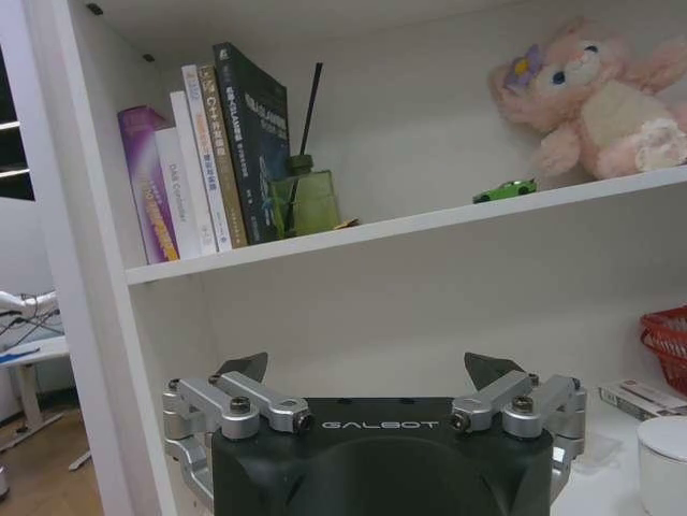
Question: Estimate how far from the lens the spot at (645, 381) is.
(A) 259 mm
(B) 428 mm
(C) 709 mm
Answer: (C)

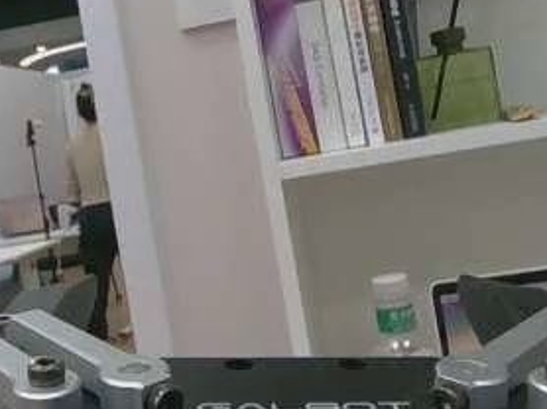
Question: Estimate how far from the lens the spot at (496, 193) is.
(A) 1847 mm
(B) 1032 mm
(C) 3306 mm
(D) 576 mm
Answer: (B)

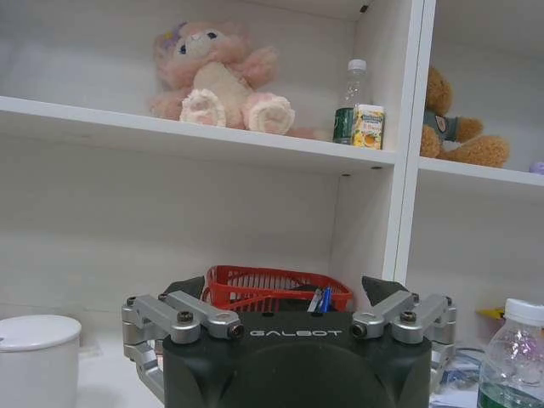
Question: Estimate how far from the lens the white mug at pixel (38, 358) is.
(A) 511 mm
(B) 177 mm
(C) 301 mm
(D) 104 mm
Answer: (C)

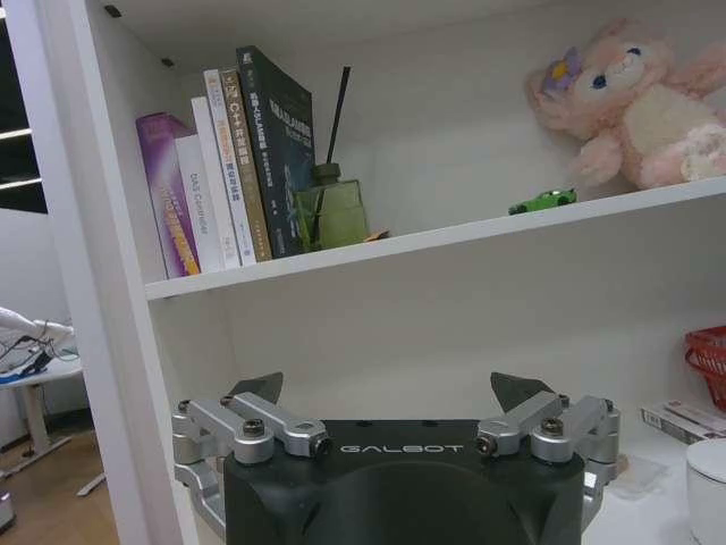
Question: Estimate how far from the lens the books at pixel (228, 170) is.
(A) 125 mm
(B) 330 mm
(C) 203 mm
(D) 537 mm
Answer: (D)

